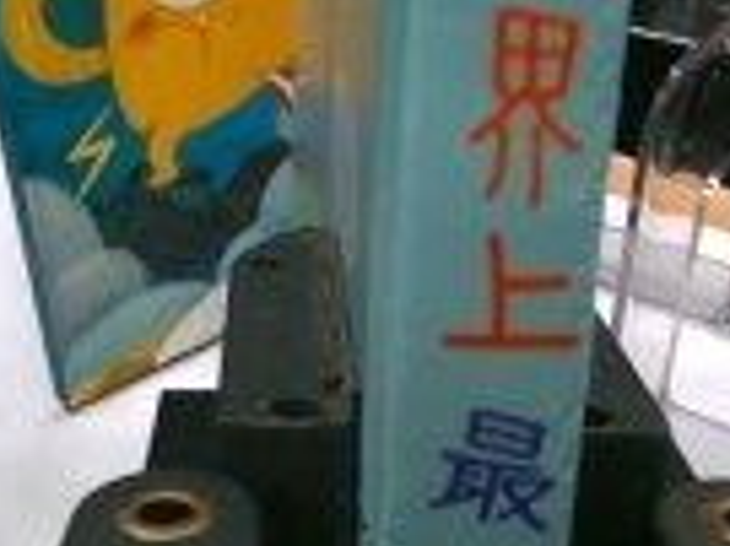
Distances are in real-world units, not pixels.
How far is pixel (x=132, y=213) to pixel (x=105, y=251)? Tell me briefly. Best guess: 0.015 m.
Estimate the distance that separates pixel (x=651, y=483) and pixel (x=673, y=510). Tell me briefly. I get 0.003 m.
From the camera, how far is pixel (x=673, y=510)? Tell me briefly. Maybe 0.076 m.
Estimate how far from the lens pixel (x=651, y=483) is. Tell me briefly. It's about 0.079 m away.
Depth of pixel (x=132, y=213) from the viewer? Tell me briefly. Somewhere near 0.363 m.
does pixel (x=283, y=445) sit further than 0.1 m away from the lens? no
